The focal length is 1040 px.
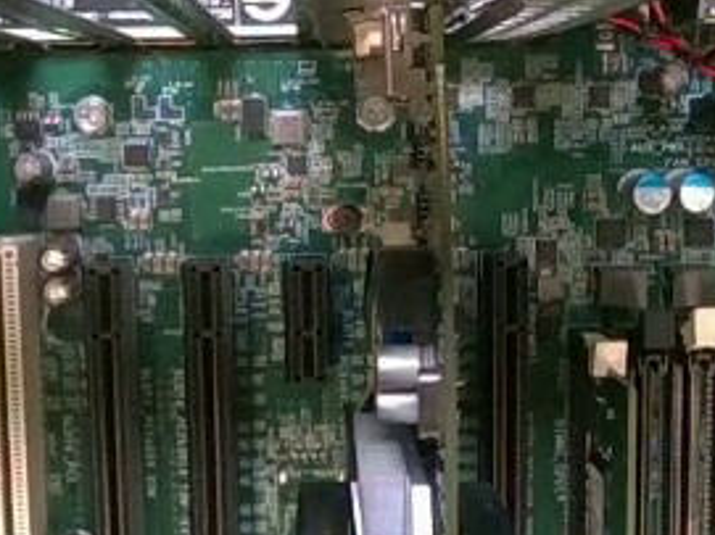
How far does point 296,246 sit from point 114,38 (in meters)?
0.056

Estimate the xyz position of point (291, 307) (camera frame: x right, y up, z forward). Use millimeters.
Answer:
(-14, -8, 214)

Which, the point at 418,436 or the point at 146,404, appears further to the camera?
the point at 146,404

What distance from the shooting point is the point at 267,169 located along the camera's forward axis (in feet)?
0.704

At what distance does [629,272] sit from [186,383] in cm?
9.5

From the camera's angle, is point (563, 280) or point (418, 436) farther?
point (563, 280)

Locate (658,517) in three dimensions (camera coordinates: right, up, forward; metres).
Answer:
(0.064, -0.053, 0.228)

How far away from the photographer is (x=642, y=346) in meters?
0.207

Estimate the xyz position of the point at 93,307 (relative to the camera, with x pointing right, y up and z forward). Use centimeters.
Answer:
(-5.4, -0.8, 21.0)

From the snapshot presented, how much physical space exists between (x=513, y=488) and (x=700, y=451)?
0.041 meters

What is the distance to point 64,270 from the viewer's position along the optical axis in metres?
0.209

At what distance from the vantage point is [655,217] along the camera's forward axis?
0.220 meters

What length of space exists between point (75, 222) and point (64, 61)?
1.31 inches

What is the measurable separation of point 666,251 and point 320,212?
0.240ft

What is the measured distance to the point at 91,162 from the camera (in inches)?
8.37

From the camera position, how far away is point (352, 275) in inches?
8.60

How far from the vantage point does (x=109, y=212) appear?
0.214 meters

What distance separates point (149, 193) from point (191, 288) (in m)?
0.022

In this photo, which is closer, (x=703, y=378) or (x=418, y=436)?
(x=418, y=436)

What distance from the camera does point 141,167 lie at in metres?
0.213

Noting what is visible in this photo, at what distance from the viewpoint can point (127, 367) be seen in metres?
0.216
